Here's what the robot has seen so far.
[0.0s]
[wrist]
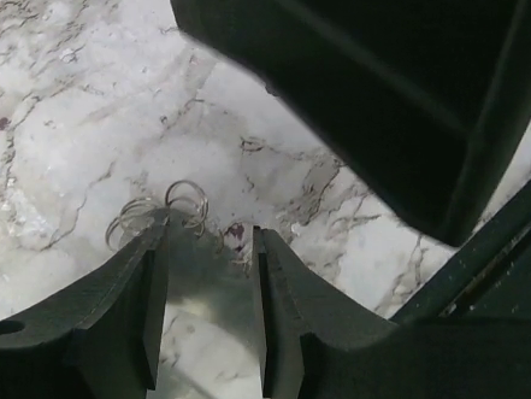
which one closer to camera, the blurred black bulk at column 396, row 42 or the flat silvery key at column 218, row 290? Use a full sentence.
Of the blurred black bulk at column 396, row 42 and the flat silvery key at column 218, row 290, the shallower in depth is the blurred black bulk.
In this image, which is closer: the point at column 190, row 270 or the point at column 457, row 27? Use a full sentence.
The nearer to the camera, of the point at column 190, row 270 and the point at column 457, row 27, is the point at column 457, row 27.
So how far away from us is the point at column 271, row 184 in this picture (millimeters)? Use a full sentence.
The point at column 271, row 184 has a depth from the camera of 251 millimetres.
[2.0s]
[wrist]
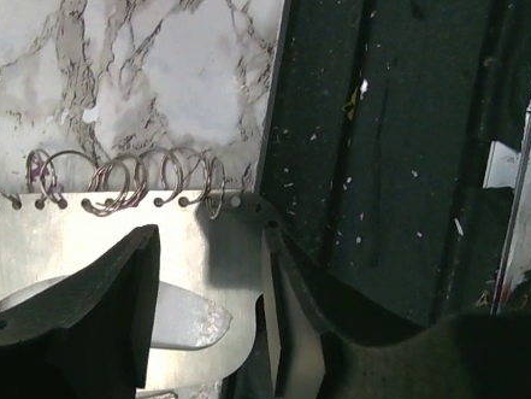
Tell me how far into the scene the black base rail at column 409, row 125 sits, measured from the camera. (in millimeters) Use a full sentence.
Along the camera's viewing axis, the black base rail at column 409, row 125 is 175 millimetres out.
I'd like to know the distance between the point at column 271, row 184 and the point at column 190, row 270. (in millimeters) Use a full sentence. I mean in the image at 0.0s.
The point at column 190, row 270 lies at a distance from the point at column 271, row 184 of about 61 millimetres.
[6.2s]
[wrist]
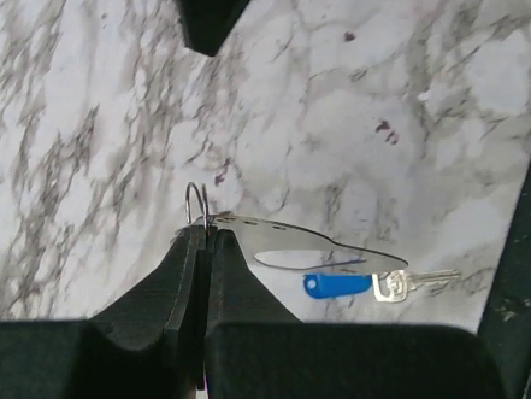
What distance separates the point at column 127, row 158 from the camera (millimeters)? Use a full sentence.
The depth of the point at column 127, row 158 is 434 millimetres.
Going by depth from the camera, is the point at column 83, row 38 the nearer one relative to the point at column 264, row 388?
nope
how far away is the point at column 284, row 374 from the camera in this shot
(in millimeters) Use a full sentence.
By my estimate, the point at column 284, row 374 is 32 millimetres from the camera.
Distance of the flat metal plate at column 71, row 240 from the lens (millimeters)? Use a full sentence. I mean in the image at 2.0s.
From the lens, the flat metal plate at column 71, row 240 is about 196 millimetres away.
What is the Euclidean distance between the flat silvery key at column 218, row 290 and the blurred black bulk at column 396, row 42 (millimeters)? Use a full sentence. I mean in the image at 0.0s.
As the crow flies, the flat silvery key at column 218, row 290 to the blurred black bulk at column 396, row 42 is 187 millimetres.
